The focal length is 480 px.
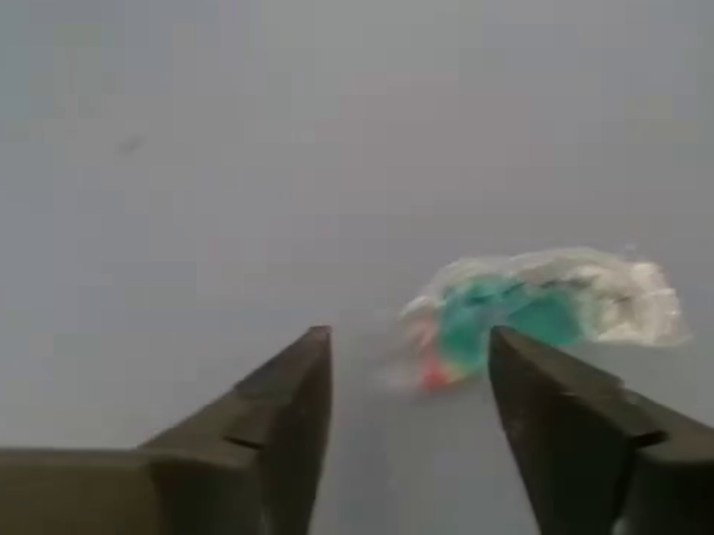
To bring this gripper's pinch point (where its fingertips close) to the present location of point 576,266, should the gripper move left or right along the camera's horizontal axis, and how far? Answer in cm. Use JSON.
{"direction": "right", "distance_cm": 4.6}

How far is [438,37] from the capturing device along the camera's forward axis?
0.166 m

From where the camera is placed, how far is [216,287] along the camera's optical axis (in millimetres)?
140

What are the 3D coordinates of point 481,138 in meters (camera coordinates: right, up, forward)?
(0.039, 0.041, 0.152)

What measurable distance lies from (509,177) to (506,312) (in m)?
0.046

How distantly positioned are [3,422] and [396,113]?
144 millimetres

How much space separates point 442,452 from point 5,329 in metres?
0.128

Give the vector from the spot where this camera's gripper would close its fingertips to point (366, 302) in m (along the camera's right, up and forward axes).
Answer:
(-0.010, 0.010, 0.027)

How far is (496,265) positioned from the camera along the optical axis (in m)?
0.137

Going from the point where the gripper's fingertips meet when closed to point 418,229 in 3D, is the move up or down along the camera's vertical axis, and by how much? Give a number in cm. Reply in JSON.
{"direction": "up", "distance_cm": 3.1}

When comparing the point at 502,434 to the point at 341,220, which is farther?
the point at 341,220

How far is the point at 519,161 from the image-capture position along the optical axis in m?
0.148

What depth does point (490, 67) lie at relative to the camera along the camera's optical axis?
16.0cm

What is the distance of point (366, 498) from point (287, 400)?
0.064 metres

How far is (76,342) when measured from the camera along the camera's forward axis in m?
0.137

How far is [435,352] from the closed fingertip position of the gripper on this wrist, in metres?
0.021

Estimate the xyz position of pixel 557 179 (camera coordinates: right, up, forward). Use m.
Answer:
(0.061, 0.027, 0.146)

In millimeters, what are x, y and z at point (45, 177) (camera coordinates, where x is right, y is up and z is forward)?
(-100, 29, 156)

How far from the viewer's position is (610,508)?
59 mm

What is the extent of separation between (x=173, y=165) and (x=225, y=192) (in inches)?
0.80

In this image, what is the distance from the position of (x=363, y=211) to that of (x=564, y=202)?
0.060 meters

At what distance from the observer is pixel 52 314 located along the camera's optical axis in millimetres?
140

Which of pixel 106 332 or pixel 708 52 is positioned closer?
pixel 106 332

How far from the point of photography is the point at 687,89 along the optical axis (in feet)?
0.504
